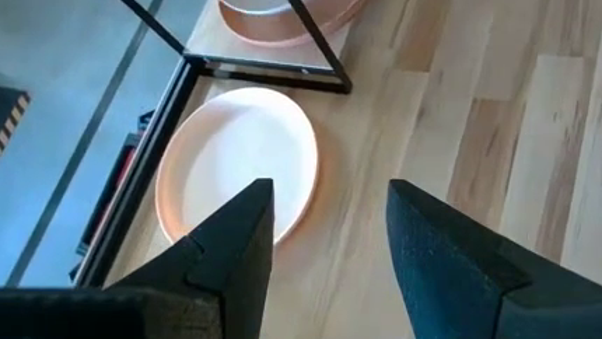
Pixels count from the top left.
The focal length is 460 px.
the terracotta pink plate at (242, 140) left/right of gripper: left
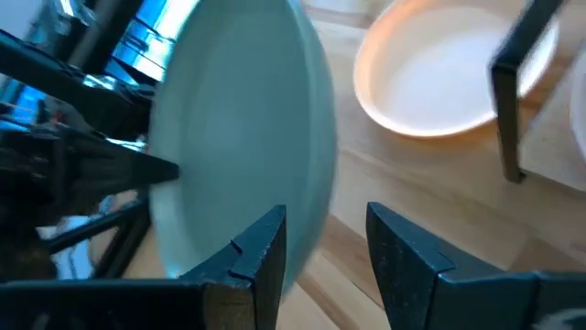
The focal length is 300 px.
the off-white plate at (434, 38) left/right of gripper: right
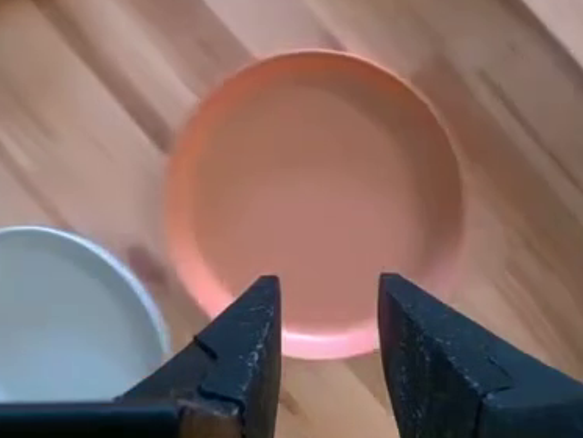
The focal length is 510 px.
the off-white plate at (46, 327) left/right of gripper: left
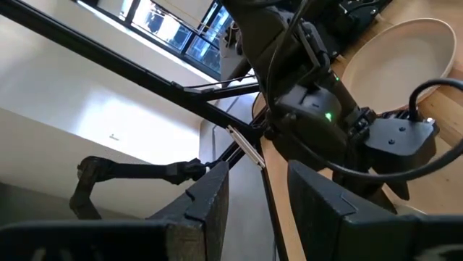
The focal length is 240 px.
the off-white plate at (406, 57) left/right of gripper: right
